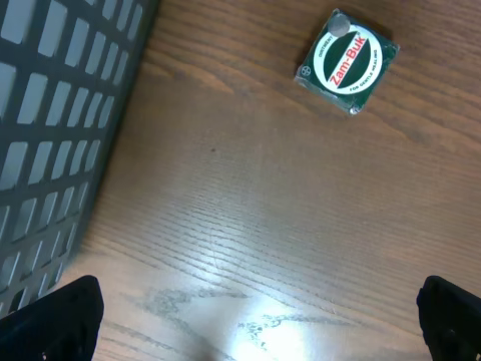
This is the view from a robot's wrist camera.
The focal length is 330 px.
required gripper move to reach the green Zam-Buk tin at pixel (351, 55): Right: 7.7 cm / up: 4.8 cm / forward: 21.1 cm.
